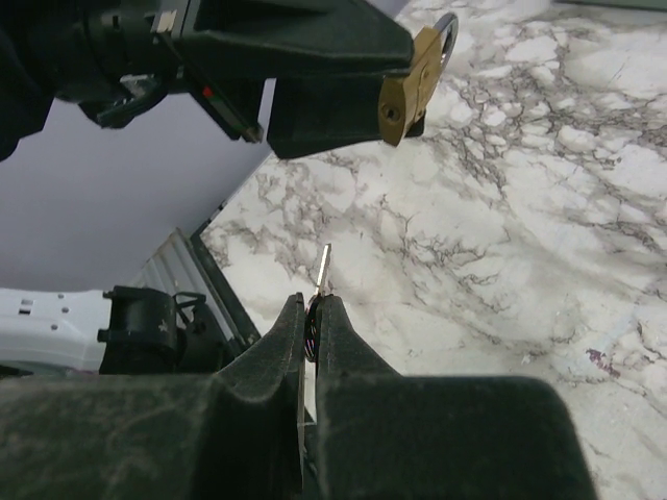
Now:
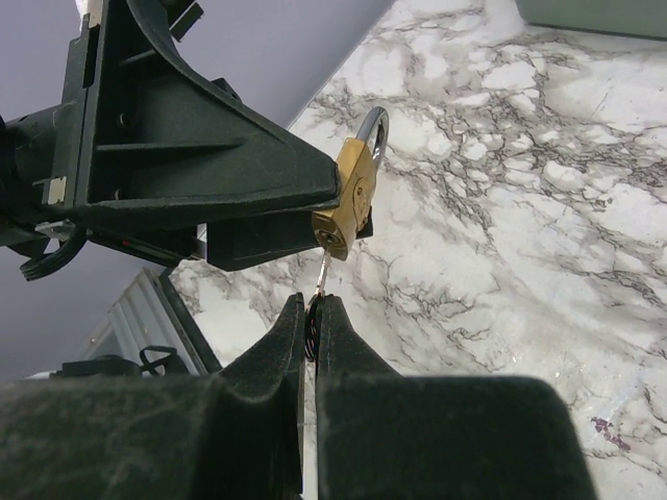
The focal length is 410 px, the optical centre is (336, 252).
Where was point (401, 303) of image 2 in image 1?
[417, 254]
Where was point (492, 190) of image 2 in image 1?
[508, 152]
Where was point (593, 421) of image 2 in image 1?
[588, 352]
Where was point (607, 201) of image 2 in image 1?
[616, 160]
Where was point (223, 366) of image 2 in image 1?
[248, 311]
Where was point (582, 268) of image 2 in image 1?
[588, 220]
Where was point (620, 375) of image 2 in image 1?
[616, 312]
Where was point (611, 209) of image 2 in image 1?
[619, 168]
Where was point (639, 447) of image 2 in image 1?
[628, 373]
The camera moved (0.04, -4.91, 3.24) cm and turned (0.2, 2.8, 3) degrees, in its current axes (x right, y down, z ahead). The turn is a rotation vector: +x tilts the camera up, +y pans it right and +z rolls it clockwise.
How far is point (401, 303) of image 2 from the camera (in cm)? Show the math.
Match in image 1: (417, 254)
Lens distortion: small
Corrected for the turn = (417, 254) rotated by (-0.2, -2.8, -3) degrees = (396, 252)
Parallax in y = 252 - 303 = -51 px
Pixels from centre = 252 - 252 = 0 px
Depth = (focal length × move down - pixels from centre × move ahead) / parallax = (410 × (-4.91) - 0 × 3.24) / (-51) = (-2013.1 - 0) / (-51) = -2013.1 / (-51) = 39.5 cm
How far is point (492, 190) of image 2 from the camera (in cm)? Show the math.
Match in image 1: (508, 152)
Lens distortion: small
Corrected for the turn = (508, 152) rotated by (-0.2, -2.8, -3) degrees = (479, 147)
Parallax in y = 147 - 190 = -43 px
Pixels from centre = 147 - 252 = -105 px
Depth = (focal length × move down - pixels from centre × move ahead) / parallax = (410 × (-4.91) - (-105) × 3.24) / (-43) = (-2013.1 - (-340.2)) / (-43) = -1672.9 / (-43) = 38.9 cm
